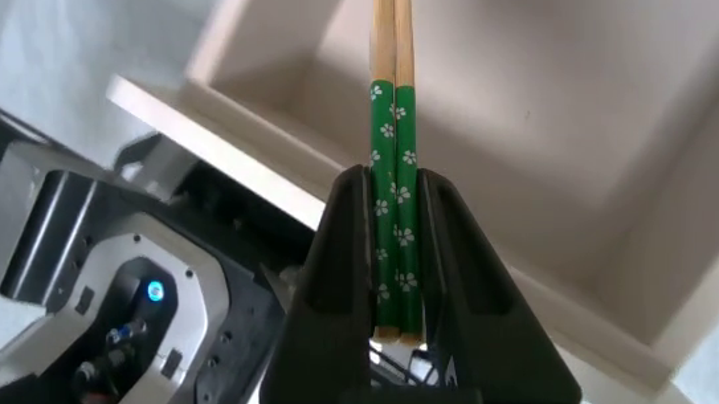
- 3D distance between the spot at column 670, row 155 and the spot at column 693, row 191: 3 in
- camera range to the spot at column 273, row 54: 13 in
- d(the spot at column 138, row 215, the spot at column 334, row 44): 9 in
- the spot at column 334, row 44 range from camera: 15 in
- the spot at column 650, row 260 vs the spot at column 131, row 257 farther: The spot at column 131, row 257
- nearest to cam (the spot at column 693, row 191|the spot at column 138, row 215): The spot at column 693, row 191
